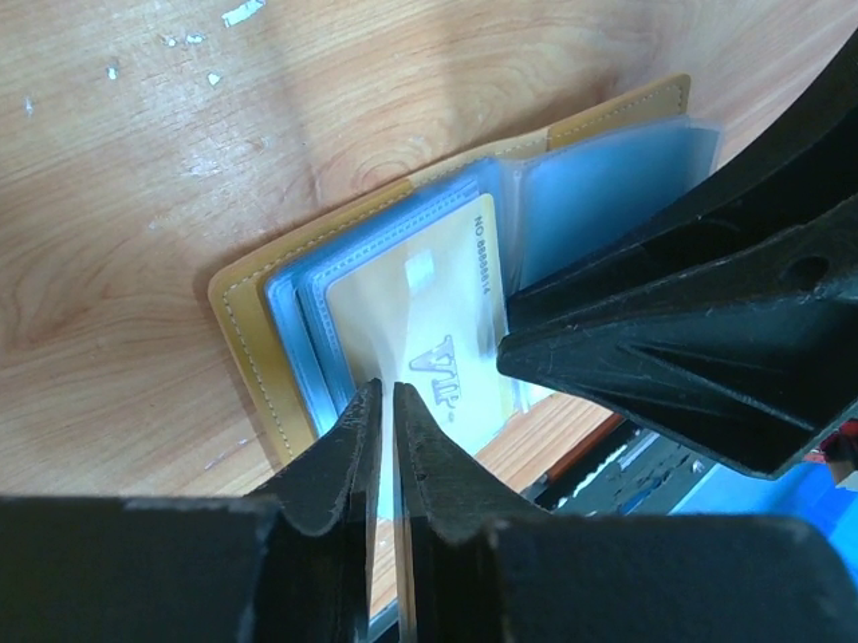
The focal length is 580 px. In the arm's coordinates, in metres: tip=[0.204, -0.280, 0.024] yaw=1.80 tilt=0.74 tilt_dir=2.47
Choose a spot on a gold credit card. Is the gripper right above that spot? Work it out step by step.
Gold credit card: pixel (417, 311)
Spot straight below the gripper: (347, 365)
Gap right in the image ≈ 0.014 m
Gap up in the image ≈ 0.018 m
Image right, in the arm's axes = (cos(yaw), sin(yaw)) = (cos(1.80), sin(1.80)) = (-0.227, 0.974)
Image up, in the arm's axes = (-sin(yaw), cos(yaw)) = (-0.974, -0.227)
Move = gap right · image right + gap up · image up = 0.014 · (-0.227, 0.974) + 0.018 · (-0.974, -0.227) = (-0.021, 0.010) m
Target = tip + move = (0.204, -0.280) + (-0.021, 0.010) = (0.183, -0.270) m
Distance to move = √((-0.021)² + 0.010²) = 0.023 m
Lined up (within 0.02 m)? 0.023 ≥ 0.02, so no
